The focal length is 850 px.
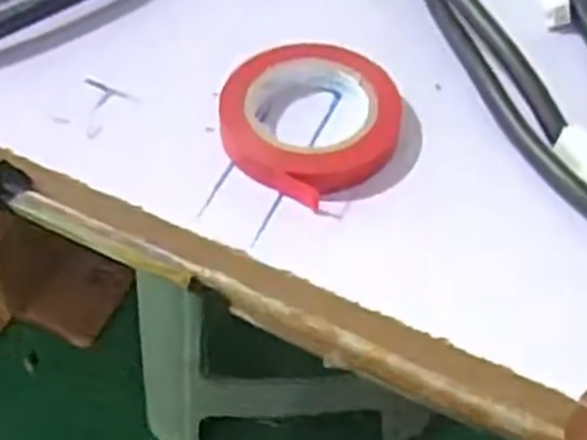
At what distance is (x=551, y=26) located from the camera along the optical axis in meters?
0.322

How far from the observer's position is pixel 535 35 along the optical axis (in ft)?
1.059

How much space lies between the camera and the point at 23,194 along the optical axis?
293mm

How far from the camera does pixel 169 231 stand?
0.271 metres

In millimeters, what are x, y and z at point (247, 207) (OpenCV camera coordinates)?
(-14, -4, 268)

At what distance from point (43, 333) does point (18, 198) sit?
2.965ft

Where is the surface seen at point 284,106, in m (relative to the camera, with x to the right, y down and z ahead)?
(-0.003, -0.039, 0.295)

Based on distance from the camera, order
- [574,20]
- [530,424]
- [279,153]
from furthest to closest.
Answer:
[574,20], [279,153], [530,424]

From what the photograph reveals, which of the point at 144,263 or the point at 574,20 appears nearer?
the point at 144,263

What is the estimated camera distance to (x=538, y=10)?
0.325 meters

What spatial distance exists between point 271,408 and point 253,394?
0.091 ft

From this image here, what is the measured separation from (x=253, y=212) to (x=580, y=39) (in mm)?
145

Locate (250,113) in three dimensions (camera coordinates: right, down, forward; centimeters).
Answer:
(-1.4, -3.5, 28.2)

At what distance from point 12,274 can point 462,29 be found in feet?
3.136

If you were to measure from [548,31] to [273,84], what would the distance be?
0.112 metres

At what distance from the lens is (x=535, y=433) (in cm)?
24.3

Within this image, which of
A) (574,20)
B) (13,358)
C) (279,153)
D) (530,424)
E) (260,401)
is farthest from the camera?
(13,358)

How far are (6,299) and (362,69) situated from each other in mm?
956

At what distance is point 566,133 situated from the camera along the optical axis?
11.01 inches

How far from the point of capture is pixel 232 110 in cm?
28.1

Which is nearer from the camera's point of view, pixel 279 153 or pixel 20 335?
pixel 279 153

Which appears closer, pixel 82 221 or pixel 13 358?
pixel 82 221

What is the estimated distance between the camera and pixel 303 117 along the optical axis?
0.959 feet
